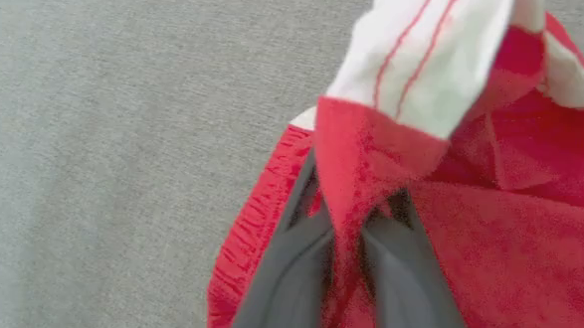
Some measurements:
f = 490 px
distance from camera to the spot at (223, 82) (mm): 268
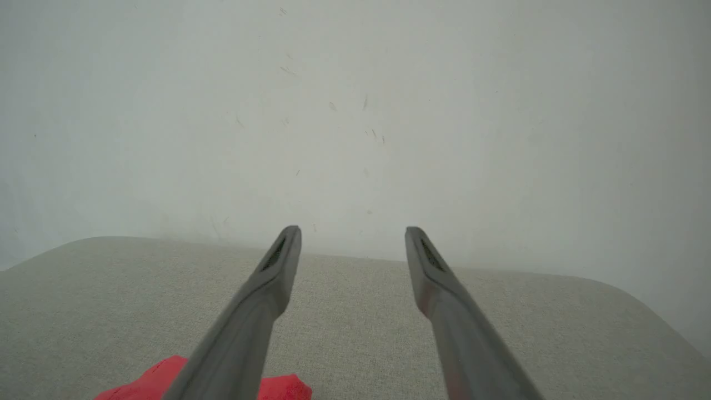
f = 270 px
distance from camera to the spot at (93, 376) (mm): 252
